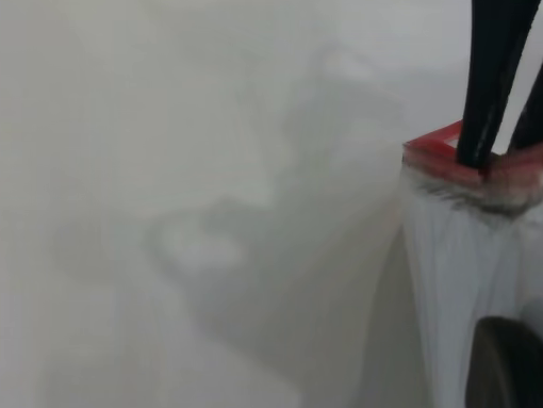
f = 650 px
### checking depth order, the surface at (214, 208) or the surface at (34, 340) nearer the camera?
a: the surface at (34, 340)
b: the surface at (214, 208)
a

### checking depth order, the surface at (112, 19) or the surface at (35, 146) nearer the camera?
a: the surface at (35, 146)
b: the surface at (112, 19)
a

### checking depth order, the surface at (34, 111) or the surface at (230, 362) nearer the camera?
a: the surface at (34, 111)
b: the surface at (230, 362)
b

### How far from the surface at (34, 111) is the surface at (34, 340)?
a: 66.4 centimetres
b: 31.4 centimetres
c: 14.8 centimetres
c

### The surface at (26, 232) closer than 70 centimetres to the lens?
a: No
b: Yes
b

### The surface at (230, 362) to the surface at (26, 232), how far?
a: 12.3 centimetres
b: 26.7 centimetres
a

### What distance is there between the surface at (35, 146) and the surface at (112, 19)?
a: 18.2 centimetres
b: 12.4 centimetres
b

